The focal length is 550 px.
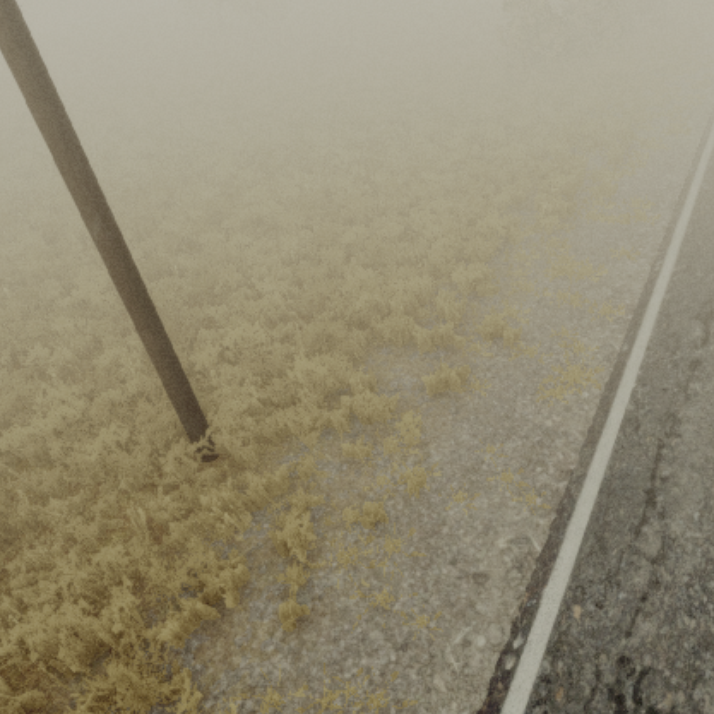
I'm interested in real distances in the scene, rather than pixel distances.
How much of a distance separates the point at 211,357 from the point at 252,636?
14.3 ft

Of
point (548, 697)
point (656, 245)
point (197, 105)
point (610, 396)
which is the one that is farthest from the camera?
point (197, 105)

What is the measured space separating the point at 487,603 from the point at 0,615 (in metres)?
4.99

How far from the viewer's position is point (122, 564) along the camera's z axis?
614cm

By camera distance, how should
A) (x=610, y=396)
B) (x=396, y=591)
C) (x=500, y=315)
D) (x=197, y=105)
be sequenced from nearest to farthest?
1. (x=396, y=591)
2. (x=610, y=396)
3. (x=500, y=315)
4. (x=197, y=105)

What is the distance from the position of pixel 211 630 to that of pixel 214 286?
668 centimetres

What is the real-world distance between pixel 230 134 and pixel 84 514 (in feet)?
48.7

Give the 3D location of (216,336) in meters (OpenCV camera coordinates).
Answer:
(-2.29, -0.33, 9.33)

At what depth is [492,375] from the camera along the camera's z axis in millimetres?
7851

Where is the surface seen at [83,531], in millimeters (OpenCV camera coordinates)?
(-3084, 1992, 6480)

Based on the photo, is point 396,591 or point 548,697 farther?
point 396,591

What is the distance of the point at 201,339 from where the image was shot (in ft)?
31.5

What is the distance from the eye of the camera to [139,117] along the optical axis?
21.4 metres

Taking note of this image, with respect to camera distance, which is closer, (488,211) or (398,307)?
(398,307)

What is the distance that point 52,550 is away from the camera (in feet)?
21.1

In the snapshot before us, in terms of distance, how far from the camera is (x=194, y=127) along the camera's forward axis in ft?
62.3

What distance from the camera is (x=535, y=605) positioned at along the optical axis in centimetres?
504

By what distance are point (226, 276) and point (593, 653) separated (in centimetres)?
839

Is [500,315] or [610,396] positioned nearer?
[610,396]

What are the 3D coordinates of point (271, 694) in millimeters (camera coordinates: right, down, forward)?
(-739, 2979, 4861)

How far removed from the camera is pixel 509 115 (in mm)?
16296

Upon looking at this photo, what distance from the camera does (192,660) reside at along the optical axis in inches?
209
